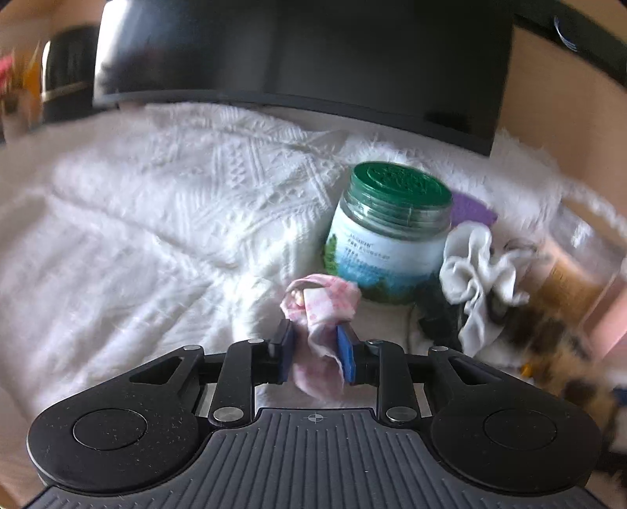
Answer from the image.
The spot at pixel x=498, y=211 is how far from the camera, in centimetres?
Roughly 32.9 cm.

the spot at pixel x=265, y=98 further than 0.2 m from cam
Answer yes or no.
Yes.

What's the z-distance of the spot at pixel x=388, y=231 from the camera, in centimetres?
Roughly 15.9 cm from the viewpoint.

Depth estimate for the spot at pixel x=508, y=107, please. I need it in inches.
The depth is 13.3 in.

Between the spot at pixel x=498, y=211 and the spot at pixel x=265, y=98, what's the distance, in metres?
~0.342 m

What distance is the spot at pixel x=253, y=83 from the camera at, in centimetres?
33.1 cm, roughly.

